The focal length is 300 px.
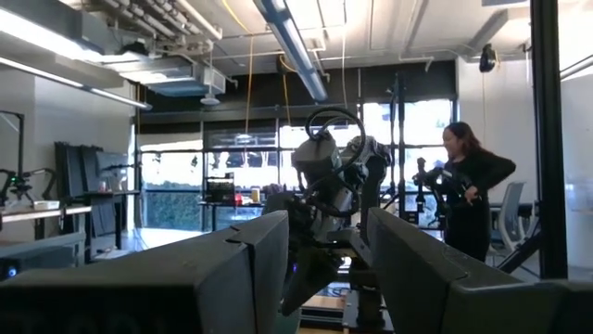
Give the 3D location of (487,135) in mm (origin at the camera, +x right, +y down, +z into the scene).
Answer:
(2333, -422, 3693)

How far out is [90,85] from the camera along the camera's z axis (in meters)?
3.863

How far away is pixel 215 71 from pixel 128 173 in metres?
1.892

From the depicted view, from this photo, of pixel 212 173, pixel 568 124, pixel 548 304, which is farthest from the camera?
pixel 212 173

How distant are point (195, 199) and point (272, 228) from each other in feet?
15.411

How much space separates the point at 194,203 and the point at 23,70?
8.052ft

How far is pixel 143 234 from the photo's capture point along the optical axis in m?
4.286

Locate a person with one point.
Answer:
(468, 200)

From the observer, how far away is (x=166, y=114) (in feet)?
15.672

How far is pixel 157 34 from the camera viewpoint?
3.352 metres

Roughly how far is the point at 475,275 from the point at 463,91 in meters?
4.482

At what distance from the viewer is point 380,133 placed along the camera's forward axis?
4.200 metres

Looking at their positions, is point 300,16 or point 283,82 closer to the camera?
point 300,16

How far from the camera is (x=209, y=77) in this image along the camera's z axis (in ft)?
14.229

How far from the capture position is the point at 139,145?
187.85 inches

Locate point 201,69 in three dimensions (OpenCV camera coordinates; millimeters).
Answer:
(-1385, -1420, 4216)

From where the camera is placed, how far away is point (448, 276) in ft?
0.194

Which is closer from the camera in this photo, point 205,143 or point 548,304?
point 548,304
